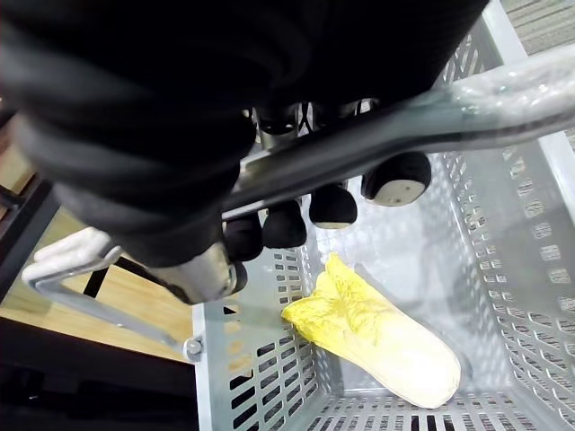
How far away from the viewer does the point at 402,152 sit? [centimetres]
7.5 cm
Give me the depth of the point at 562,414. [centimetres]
18.6 cm
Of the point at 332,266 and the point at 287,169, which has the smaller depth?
the point at 287,169
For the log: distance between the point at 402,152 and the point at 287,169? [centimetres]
3.2 cm
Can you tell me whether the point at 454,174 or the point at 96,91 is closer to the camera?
the point at 96,91
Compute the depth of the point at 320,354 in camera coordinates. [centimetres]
34.8 cm
